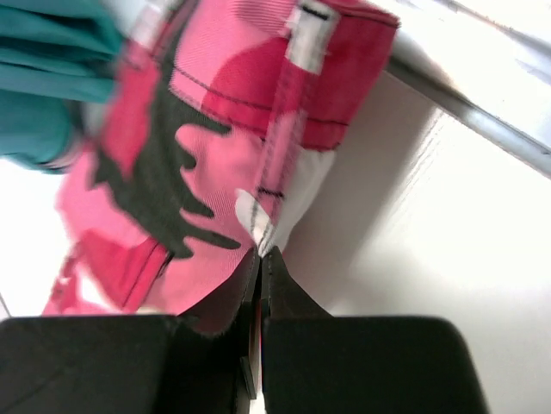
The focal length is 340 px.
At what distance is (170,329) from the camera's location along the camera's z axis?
0.03 metres

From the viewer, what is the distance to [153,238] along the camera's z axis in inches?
6.26

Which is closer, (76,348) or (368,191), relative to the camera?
(76,348)

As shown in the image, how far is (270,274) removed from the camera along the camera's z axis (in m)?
0.11

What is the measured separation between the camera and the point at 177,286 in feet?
0.52

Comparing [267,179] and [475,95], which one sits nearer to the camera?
[267,179]

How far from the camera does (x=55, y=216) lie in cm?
39.6

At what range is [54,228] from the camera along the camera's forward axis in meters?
0.40

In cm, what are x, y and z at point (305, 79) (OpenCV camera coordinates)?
(0.9, -4.2, 11.1)

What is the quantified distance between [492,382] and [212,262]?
5.06 inches

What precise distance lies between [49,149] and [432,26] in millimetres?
286

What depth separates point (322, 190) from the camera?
0.18 metres

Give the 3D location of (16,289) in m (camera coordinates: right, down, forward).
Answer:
(-0.384, 0.118, 0.496)

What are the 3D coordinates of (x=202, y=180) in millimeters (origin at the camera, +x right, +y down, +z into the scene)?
(-30, -11, 136)

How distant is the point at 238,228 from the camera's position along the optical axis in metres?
0.14

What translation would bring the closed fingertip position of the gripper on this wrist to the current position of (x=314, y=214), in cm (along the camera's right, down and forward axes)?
(2.6, -1.7, 3.9)

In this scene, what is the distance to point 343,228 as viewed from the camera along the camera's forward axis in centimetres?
17.8

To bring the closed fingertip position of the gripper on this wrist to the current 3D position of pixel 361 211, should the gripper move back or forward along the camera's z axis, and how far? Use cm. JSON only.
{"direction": "forward", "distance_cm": 2.3}

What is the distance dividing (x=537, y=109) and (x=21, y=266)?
1.956 ft

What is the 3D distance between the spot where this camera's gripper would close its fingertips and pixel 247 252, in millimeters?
14

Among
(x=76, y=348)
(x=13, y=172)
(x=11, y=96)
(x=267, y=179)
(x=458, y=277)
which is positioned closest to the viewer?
(x=76, y=348)

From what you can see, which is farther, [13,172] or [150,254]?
[13,172]

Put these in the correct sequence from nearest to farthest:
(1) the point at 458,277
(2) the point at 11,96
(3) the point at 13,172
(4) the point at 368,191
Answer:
(1) the point at 458,277, (4) the point at 368,191, (2) the point at 11,96, (3) the point at 13,172

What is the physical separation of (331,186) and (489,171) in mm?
73

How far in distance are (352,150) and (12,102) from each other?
235 mm

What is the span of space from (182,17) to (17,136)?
0.20m

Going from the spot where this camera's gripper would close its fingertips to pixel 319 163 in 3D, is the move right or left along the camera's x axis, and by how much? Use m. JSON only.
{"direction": "right", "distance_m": 0.022}
